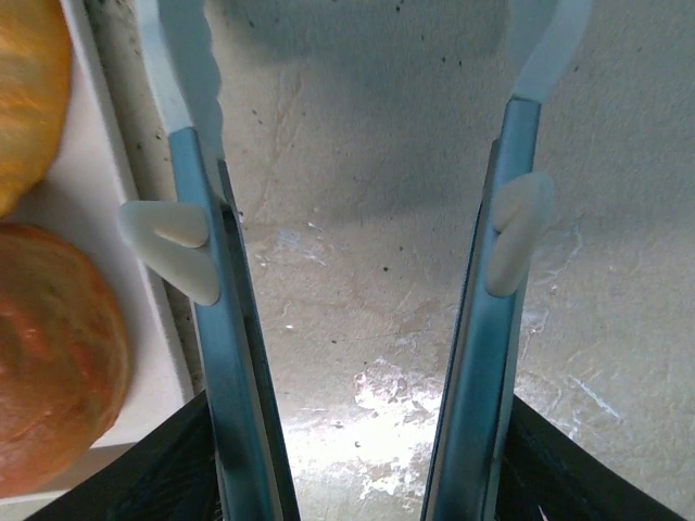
On a round trip from its current spot to the round bun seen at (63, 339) and back, does the gripper's return leg head left in the camera view?
(1) yes
(2) no
-> (2) no
After a left-right mirror of this image, would the round bun sit in the right or left half?
(1) left
(2) right
-> (2) right
Starting from the centre of the picture, which direction leads toward the tray seen at (88, 183), left or right?
(1) left
(2) right
-> (1) left
